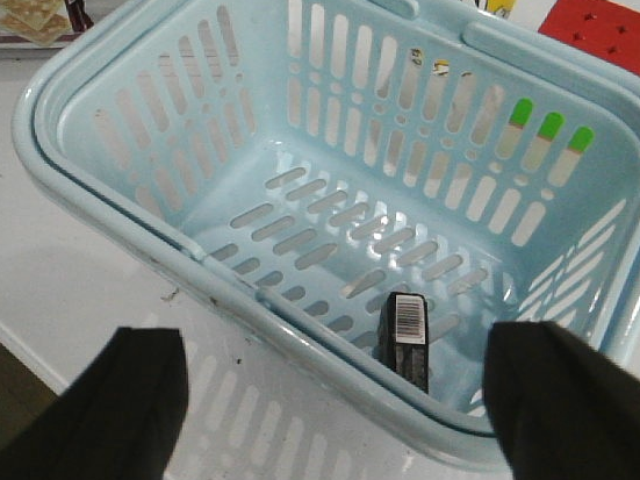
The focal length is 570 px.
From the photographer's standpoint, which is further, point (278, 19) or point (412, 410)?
point (278, 19)

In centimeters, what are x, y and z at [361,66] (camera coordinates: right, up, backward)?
(3.0, 12.3, -40.3)

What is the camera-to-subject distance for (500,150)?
0.38 meters

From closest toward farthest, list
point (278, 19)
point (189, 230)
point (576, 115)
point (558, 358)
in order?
point (558, 358)
point (576, 115)
point (278, 19)
point (189, 230)

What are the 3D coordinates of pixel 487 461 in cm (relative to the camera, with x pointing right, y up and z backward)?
(6.2, -8.2, -21.7)

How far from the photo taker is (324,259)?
45.1 cm

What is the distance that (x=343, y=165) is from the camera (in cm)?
48.7

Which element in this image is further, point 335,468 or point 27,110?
point 335,468

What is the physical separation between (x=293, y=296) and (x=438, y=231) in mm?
129

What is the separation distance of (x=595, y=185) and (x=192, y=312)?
0.955ft

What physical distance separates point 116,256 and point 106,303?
0.04 meters

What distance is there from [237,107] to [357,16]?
0.420 ft

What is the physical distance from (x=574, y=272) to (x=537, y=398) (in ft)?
0.84

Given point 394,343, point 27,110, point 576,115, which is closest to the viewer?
point 27,110

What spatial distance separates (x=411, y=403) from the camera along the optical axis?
8.80 inches

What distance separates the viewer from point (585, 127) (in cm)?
32.7

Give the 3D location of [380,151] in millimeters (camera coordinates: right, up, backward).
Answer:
(48, 70, -448)

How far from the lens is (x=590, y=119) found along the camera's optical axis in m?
0.32

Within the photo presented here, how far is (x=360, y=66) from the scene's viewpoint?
0.40m

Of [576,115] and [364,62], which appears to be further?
[364,62]

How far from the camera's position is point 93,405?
0.09 metres

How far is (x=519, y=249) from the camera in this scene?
433 mm

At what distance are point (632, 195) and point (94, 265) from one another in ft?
1.24
